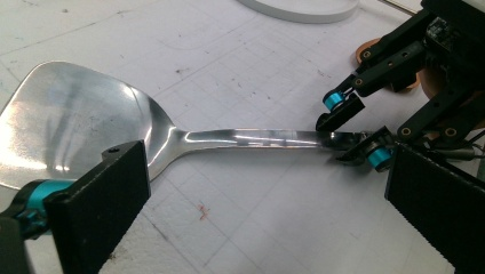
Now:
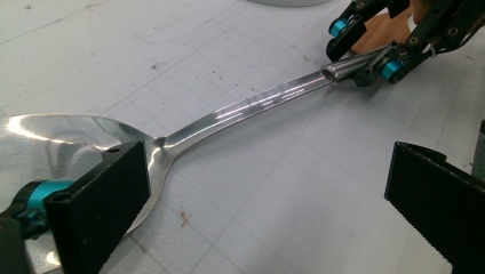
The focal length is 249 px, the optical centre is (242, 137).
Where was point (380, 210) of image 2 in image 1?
[385, 217]
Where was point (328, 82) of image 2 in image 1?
moved
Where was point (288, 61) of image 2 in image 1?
[303, 73]
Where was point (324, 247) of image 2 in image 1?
[332, 247]
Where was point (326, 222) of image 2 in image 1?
[335, 224]
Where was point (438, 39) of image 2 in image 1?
moved
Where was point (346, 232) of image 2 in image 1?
[353, 235]
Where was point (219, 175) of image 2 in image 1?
[236, 174]
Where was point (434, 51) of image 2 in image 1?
moved
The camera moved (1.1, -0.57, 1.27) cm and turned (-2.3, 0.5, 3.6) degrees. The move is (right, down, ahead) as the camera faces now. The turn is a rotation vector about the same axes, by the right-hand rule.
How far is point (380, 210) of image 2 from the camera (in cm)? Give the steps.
In image 1: (385, 217)
Lens distortion: small
Without the rotation = (385, 217) rotated by (2.3, -0.5, -3.6) degrees = (385, 197)
Shift in y = 197 - 210 = -13 px
Pixels from centre = 197 - 137 = 60 px
Depth = (focal length * move down - pixels from centre * move ahead) / shift = (249 * (-0.57) - 60 * 1.27) / (-13) = (-141.93 - 76.2) / (-13) = -218.13 / (-13) = 16.8 cm
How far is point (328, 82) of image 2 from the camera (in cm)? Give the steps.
In image 1: it moved, so can't triangulate
Depth: about 21.8 cm
